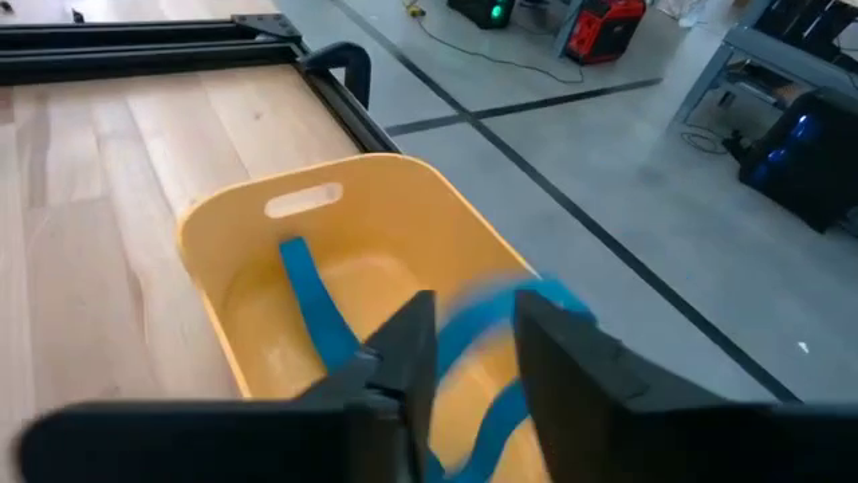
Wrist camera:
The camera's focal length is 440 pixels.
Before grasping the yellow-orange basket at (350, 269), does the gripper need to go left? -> Yep
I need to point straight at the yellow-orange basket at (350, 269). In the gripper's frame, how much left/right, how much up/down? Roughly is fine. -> Left by 0.06m, down by 0.07m
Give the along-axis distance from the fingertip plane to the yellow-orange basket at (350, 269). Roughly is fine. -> 0.17m
